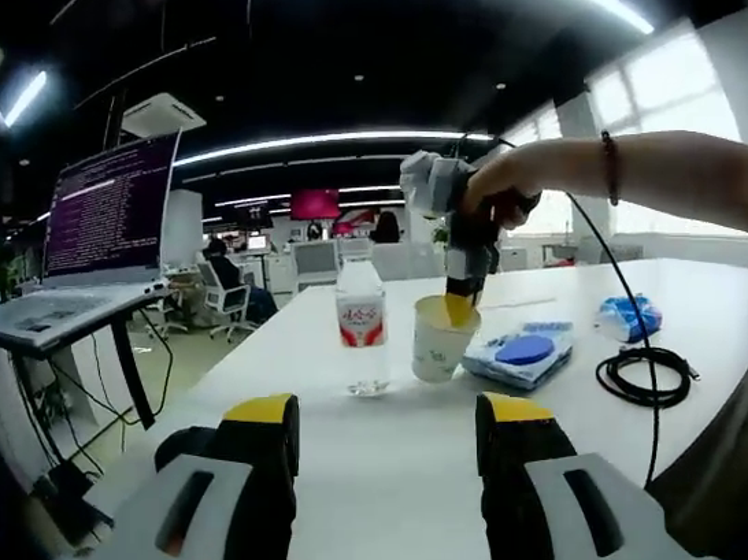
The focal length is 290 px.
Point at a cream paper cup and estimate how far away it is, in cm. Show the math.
Pixel: (445, 338)
Edge pixels: (413, 338), (469, 341)
Apparent span = √((469 − 413)² + (341 − 338)²) = 56 px
Physical span ≈ 6.0 cm
Distance from the camera = focal length × physical span ÷ apparent span = 290 × 6.0 ÷ 56 = 31.1 cm
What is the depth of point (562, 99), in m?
2.876
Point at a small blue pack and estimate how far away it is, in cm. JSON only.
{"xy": [629, 315], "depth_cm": 36.5}
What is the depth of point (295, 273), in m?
2.749
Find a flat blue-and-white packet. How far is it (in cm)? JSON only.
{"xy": [524, 353], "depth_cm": 34.3}
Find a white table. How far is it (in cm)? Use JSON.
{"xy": [371, 477], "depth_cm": 17.7}
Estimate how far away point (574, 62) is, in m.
2.220
